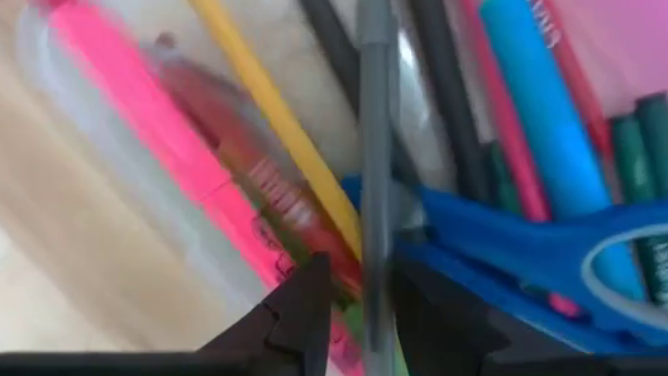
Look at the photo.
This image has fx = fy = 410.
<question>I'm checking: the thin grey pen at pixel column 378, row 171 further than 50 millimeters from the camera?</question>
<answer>yes</answer>
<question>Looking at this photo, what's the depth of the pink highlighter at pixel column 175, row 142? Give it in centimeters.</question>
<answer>It's roughly 9.7 centimeters from the lens.</answer>
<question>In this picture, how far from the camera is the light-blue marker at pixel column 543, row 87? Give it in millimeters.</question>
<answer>Roughly 106 millimeters from the viewpoint.</answer>
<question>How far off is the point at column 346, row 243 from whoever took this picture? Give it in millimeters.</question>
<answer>Around 108 millimeters.</answer>
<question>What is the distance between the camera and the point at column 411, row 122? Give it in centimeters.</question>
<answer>Its depth is about 12.4 centimeters.</answer>
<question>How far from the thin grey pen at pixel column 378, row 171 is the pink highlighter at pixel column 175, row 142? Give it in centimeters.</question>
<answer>Estimated: 5.0 centimeters.</answer>
